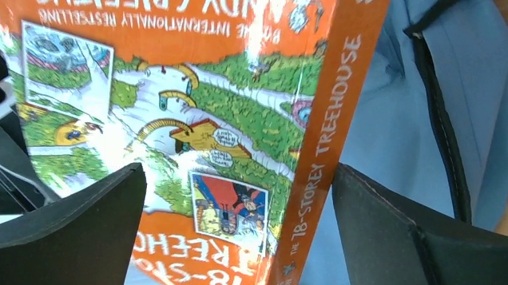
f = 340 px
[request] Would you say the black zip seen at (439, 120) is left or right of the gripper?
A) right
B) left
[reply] A
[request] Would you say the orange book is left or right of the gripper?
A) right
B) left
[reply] B
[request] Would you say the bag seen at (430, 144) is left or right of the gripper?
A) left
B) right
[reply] B
